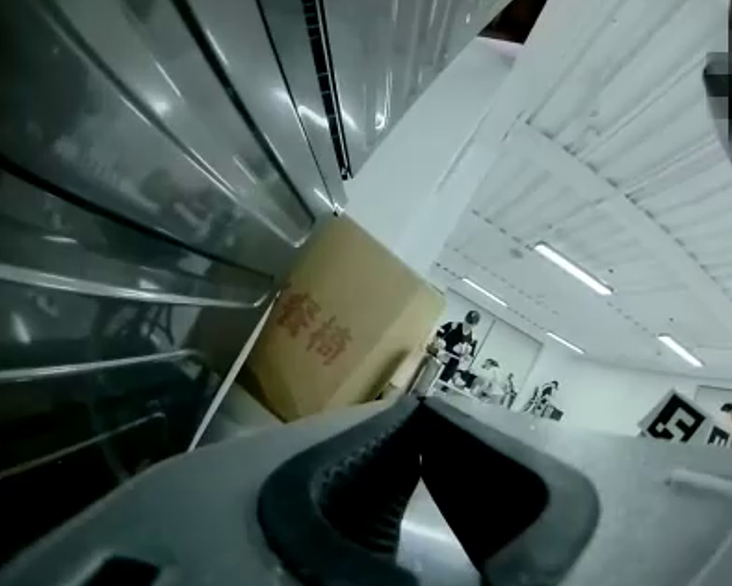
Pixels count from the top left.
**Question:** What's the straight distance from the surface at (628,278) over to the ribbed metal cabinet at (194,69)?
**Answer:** 151.7 in.

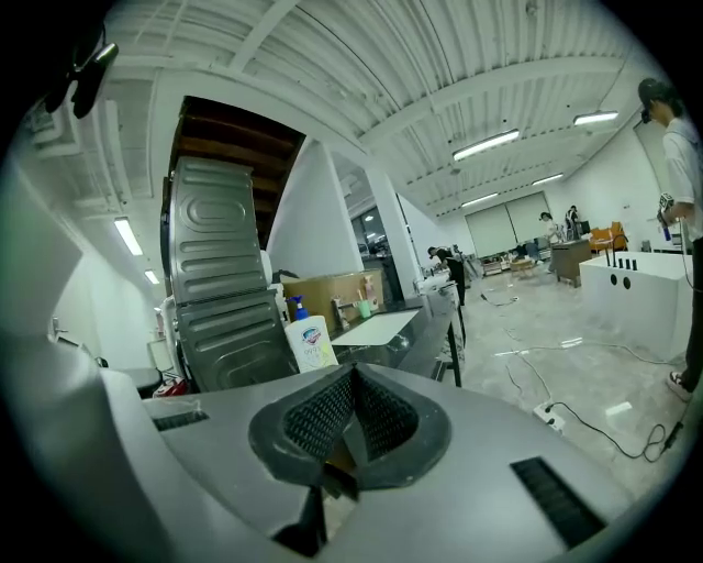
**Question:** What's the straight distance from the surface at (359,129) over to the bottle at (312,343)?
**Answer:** 97.9 in.

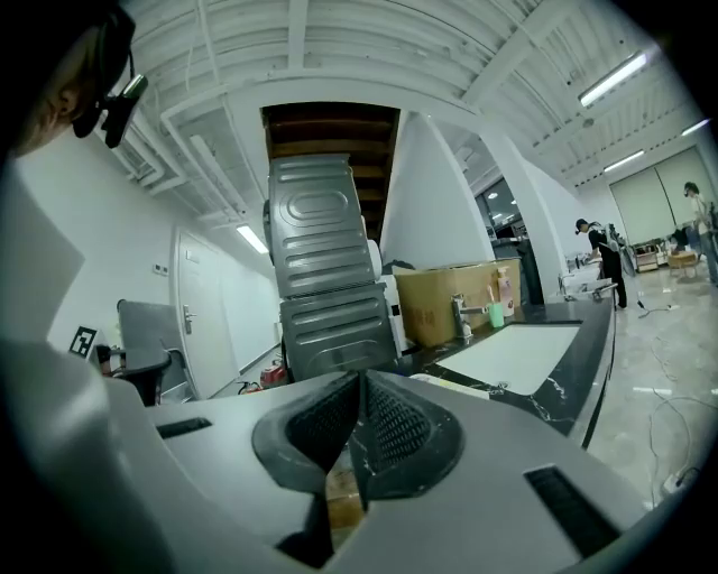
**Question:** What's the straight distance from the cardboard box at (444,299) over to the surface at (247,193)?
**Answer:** 105.1 in.

